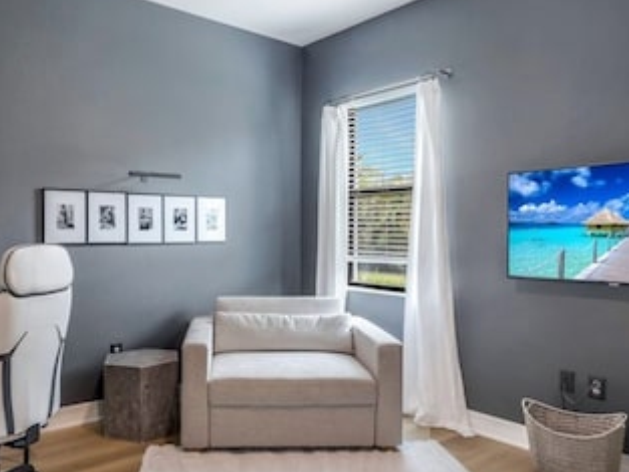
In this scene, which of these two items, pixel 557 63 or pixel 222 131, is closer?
pixel 557 63

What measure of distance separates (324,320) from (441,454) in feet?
3.46

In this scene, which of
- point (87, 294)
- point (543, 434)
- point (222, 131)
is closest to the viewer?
point (543, 434)

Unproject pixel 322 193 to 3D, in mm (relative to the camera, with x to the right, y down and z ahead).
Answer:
(33, -342, 4367)

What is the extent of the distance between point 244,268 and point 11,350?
96.2 inches

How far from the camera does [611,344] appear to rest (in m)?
2.91

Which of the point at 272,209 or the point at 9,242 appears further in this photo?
the point at 272,209

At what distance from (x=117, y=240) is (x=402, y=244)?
6.83ft

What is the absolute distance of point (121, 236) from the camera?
11.4ft

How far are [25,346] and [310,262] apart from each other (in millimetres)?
2886

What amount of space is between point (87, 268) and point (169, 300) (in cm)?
67

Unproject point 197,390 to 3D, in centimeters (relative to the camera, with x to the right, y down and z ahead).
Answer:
(-66, 86, 284)

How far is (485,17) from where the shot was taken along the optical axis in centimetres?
346

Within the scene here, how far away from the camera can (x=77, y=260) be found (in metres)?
3.28

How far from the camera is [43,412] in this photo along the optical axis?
6.88 ft

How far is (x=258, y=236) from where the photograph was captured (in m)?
4.37

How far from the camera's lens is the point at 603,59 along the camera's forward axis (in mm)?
2973

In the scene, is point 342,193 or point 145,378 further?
point 342,193

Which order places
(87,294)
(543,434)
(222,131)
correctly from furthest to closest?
(222,131), (87,294), (543,434)

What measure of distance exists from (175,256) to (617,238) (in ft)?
8.93

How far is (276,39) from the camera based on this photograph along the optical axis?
14.7 ft

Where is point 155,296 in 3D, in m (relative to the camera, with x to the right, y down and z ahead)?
(-1.17, 0.44, 3.68)

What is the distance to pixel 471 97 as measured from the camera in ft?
11.6
